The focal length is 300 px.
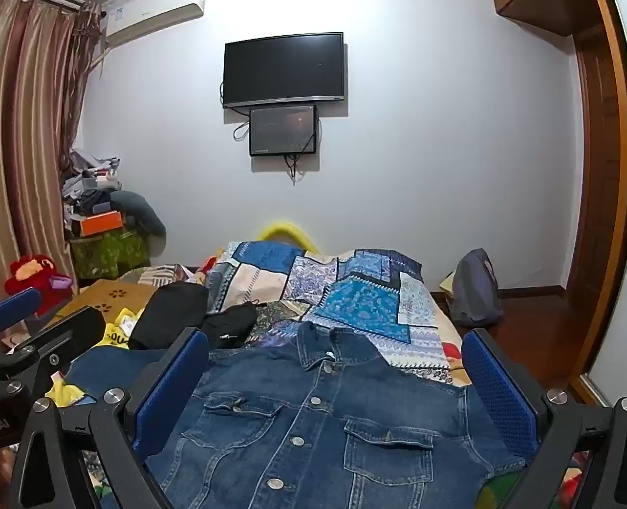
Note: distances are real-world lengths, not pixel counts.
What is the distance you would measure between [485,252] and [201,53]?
222.4 cm

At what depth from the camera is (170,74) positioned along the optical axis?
1606 millimetres

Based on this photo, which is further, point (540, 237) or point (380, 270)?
point (540, 237)

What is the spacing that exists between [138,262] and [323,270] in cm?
144.2

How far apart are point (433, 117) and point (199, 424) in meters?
1.81

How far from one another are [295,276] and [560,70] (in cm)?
229.4

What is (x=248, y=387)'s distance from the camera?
19.17 inches

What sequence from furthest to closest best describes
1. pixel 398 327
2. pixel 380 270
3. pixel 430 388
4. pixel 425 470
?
1. pixel 380 270
2. pixel 398 327
3. pixel 430 388
4. pixel 425 470

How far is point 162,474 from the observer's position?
0.837 feet

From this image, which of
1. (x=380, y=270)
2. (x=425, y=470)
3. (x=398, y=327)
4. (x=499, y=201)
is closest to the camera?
(x=425, y=470)

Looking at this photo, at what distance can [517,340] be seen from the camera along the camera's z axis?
1.37 metres

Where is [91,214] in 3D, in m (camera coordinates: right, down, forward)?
(-1.345, -0.230, 1.443)

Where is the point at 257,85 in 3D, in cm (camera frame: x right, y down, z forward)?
(-34.1, -97.9, 153.8)

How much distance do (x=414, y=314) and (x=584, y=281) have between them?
1.70 m

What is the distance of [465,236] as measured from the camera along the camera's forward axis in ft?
5.76

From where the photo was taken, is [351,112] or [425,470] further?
[351,112]

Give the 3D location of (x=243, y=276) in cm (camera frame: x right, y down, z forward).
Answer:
(-22.7, 7.2, 95.6)

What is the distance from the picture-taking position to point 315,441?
353 millimetres

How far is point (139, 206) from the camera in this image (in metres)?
1.69

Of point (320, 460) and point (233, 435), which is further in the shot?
point (233, 435)

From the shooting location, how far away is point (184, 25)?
148.9cm

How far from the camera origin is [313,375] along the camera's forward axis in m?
0.53

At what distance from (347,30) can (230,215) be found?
1.38 metres
